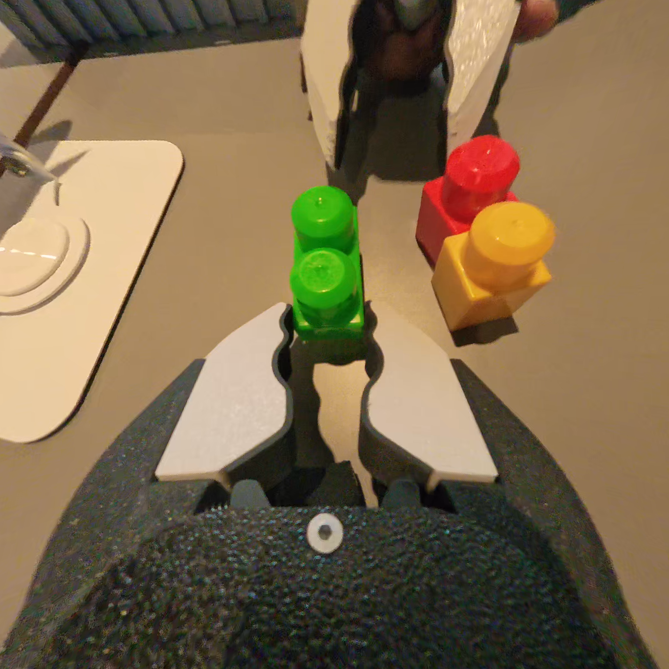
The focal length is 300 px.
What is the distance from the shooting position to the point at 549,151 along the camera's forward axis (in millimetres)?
181

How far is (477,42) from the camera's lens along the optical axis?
0.120 m

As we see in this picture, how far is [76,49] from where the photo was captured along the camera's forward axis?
0.303m

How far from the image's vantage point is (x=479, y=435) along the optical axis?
74 millimetres

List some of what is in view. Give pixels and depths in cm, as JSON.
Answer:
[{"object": "yellow one-stud block", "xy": [499, 262], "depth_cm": 10.4}, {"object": "green two-stud block", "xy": [324, 269], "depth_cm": 11.3}, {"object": "raised round disc", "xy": [32, 256], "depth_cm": 19.7}, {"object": "red one-stud block", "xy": [469, 192], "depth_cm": 11.7}]

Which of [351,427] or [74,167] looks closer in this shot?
[351,427]

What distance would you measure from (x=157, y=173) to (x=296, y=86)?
5.07 inches

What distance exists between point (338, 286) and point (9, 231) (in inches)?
10.21

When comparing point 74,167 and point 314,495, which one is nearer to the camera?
point 314,495

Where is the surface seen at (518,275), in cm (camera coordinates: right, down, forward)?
(6.7, -2.1, 11.0)

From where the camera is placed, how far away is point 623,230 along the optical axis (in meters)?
0.159

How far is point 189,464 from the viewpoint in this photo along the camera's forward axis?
0.064 metres

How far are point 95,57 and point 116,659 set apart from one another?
0.461m

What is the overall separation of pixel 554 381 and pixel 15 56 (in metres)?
0.587

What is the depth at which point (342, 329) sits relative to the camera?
0.130m

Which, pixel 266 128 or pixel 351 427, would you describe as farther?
pixel 266 128

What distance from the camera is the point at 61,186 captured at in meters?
0.229

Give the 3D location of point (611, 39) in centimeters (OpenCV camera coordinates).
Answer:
(18.5, -19.7, 20.2)
